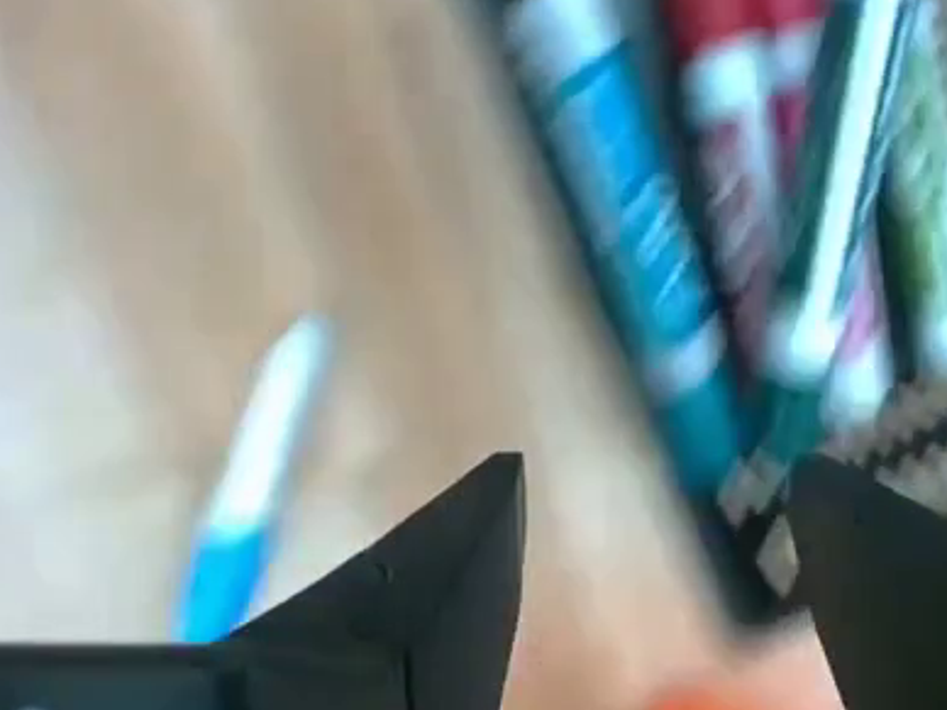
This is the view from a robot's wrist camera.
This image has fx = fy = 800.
distance gripper fingertips→the marker located at (x=274, y=425)?

4.1 inches

